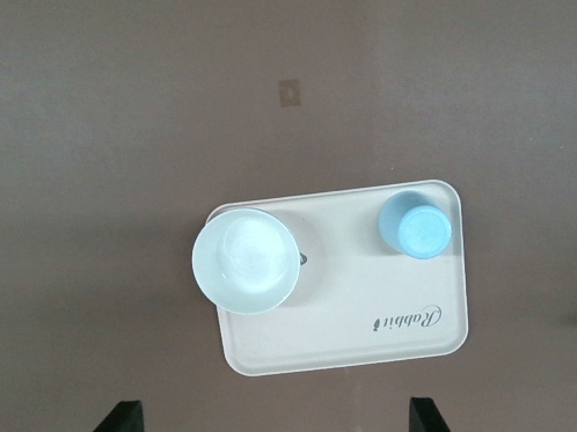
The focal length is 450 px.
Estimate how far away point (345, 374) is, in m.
0.578
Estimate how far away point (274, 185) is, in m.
0.540
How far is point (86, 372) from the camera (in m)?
0.582
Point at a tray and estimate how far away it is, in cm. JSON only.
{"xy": [366, 302], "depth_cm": 56.0}
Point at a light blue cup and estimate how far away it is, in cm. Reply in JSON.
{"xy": [415, 227], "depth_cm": 42.4}
